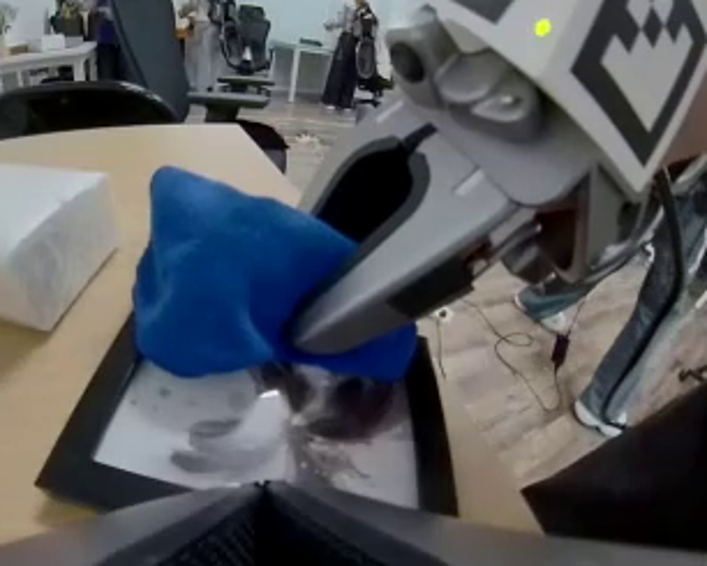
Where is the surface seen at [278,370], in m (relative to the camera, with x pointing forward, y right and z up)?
(0.149, -0.032, -0.039)

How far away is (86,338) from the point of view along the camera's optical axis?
135mm

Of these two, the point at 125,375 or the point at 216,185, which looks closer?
the point at 125,375

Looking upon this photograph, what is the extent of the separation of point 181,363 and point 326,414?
6.4 cm

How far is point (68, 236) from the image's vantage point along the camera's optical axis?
13.4 centimetres

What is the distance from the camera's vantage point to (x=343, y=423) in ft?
0.45

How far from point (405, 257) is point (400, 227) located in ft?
0.04

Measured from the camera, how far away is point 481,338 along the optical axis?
5.043 ft

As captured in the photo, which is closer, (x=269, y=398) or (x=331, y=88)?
(x=269, y=398)

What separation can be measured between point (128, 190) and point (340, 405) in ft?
0.83

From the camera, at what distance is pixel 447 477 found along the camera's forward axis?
131 millimetres

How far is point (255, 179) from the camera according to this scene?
32.4 centimetres

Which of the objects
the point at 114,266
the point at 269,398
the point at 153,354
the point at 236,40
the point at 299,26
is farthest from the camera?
the point at 299,26

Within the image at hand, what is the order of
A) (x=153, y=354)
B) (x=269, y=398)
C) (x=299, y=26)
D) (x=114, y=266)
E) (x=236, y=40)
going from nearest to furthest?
(x=153, y=354) < (x=269, y=398) < (x=114, y=266) < (x=236, y=40) < (x=299, y=26)

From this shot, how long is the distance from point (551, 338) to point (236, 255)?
6.310ft

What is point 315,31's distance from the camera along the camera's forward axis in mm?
4017

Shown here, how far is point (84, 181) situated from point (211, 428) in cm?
14.7

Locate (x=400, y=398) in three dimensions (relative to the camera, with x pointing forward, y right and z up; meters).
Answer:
(0.158, 0.023, -0.052)

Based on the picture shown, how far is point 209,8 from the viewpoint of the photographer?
9.980ft

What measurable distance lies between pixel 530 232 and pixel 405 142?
6.0 cm

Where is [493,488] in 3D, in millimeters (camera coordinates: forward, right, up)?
(146, 68, -91)

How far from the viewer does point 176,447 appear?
0.348 ft
